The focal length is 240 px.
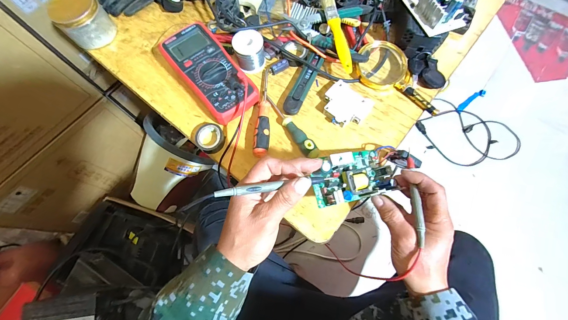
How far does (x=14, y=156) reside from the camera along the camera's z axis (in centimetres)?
51.5

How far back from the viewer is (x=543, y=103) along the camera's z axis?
1.045m

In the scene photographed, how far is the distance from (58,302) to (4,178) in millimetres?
287

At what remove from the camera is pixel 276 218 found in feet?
0.862

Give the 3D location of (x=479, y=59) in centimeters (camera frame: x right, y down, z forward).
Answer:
(84.5, -43.3, 105.2)

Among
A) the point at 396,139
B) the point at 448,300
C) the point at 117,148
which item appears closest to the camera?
the point at 448,300

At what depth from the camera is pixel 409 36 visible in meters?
0.419

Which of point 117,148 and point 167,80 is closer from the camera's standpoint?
point 167,80

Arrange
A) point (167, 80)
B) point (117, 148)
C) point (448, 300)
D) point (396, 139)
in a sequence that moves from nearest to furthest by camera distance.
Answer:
1. point (448, 300)
2. point (396, 139)
3. point (167, 80)
4. point (117, 148)

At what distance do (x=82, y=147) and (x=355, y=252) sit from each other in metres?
0.885

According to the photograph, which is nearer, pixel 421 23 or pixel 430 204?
pixel 430 204

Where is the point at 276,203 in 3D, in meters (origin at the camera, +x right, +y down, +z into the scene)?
(-0.008, 0.047, 0.262)

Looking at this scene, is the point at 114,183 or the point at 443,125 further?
the point at 443,125

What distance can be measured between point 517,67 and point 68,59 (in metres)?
1.611

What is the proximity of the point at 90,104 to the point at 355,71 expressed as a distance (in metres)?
0.612

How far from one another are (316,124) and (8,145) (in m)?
0.621

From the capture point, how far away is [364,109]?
16.28 inches

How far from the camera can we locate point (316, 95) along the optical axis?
439mm

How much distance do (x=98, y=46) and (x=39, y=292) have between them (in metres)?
0.585

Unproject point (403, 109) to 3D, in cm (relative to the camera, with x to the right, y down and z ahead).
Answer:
(21.0, -8.9, 42.7)

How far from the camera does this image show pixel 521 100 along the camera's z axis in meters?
1.058

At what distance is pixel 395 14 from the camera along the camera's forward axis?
1.538 ft

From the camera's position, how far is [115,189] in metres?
0.794
